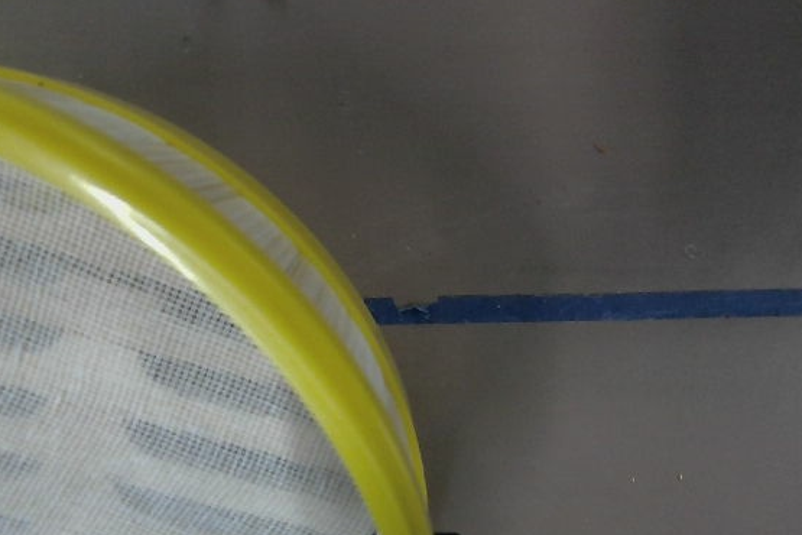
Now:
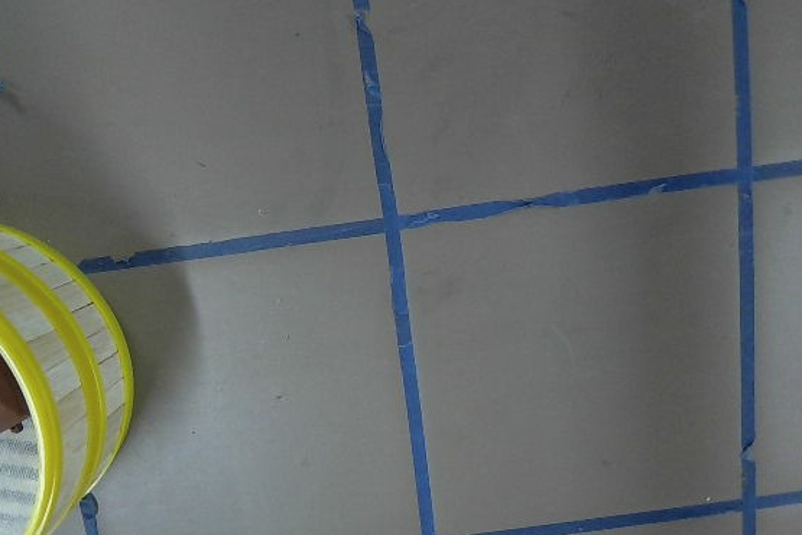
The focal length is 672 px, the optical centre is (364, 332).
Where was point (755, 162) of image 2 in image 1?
out of view
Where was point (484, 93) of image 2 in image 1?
out of view
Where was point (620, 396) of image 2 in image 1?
out of view
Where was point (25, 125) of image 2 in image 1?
[280, 30]
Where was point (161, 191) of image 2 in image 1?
[512, 190]
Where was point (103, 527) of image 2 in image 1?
out of view
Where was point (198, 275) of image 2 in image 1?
[548, 350]
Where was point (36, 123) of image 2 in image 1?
[303, 30]
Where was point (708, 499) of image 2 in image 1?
out of view
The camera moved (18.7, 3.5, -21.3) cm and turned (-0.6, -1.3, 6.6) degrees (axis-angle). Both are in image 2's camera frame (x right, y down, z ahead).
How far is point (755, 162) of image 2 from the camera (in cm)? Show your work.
Match in image 1: out of view, so can't triangulate
Depth by eye ~ 44.5 cm
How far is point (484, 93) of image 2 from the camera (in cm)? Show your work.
Match in image 1: out of view, so can't triangulate
Depth by eye ~ 43.5 cm
